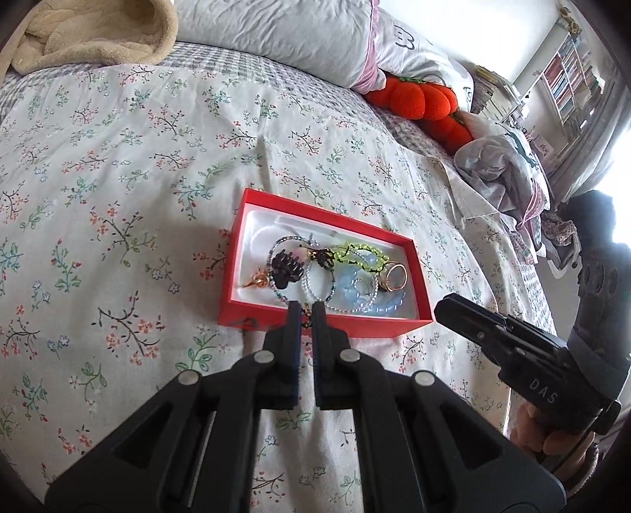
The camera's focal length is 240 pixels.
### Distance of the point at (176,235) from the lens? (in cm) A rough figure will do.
19

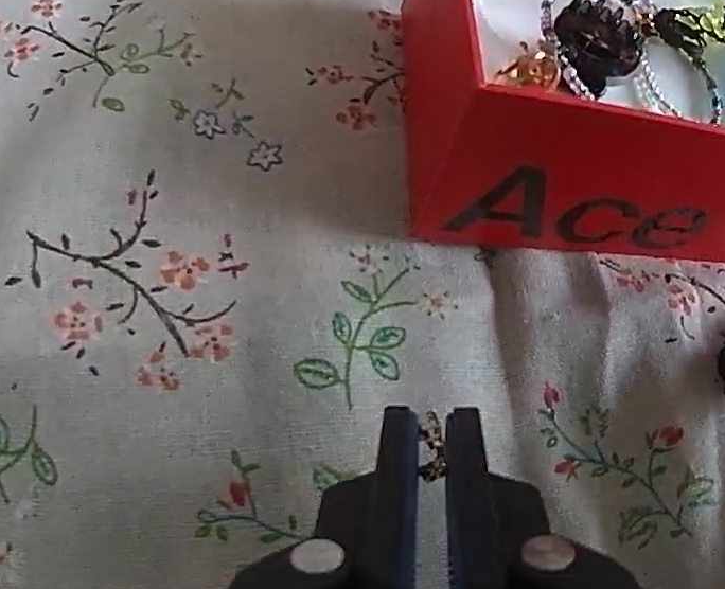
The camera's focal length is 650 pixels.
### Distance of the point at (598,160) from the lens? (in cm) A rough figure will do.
14

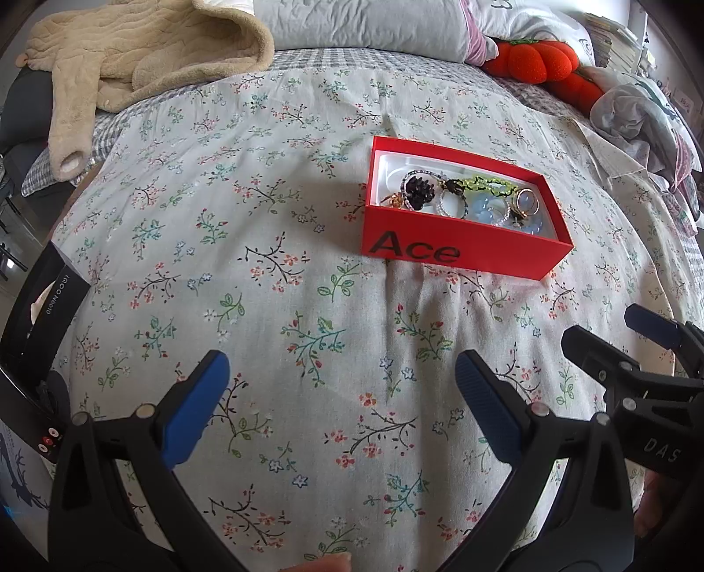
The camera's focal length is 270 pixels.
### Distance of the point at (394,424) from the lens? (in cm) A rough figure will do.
16

